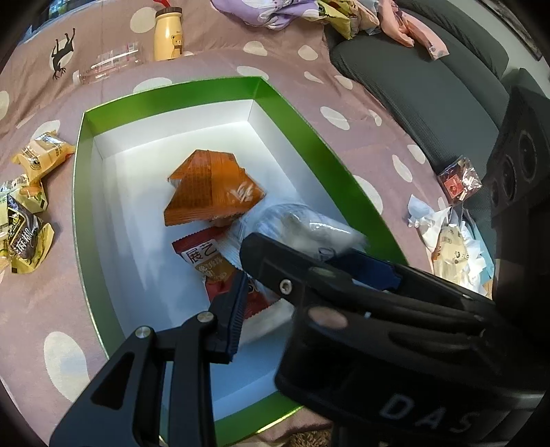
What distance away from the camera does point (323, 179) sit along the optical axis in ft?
0.621

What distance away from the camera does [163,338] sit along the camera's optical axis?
0.063m

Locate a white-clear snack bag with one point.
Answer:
(303, 226)

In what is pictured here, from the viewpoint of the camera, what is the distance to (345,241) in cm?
10.7

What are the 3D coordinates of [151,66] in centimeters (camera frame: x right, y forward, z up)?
(-24.7, 27.3, 31.4)

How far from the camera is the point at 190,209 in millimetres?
132

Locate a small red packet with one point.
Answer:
[459,181]

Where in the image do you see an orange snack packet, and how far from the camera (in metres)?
[209, 185], 0.138 metres

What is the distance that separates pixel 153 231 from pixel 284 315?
13.4 centimetres

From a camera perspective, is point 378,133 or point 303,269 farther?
point 378,133

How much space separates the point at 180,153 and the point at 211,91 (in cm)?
7.7

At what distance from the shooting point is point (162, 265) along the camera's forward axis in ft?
0.500

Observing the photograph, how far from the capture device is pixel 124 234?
0.495 feet

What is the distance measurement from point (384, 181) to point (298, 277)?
1.047 feet

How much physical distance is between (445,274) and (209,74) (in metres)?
0.552

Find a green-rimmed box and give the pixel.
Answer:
[79,165]

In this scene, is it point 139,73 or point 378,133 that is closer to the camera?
point 139,73

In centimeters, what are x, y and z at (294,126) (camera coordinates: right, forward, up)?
(1.8, 19.3, 9.8)

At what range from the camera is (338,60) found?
21.02 inches

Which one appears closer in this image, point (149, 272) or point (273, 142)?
point (149, 272)

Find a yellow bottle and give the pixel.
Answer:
(168, 33)

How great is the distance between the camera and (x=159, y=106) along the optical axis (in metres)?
0.166

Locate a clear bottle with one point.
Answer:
(110, 63)
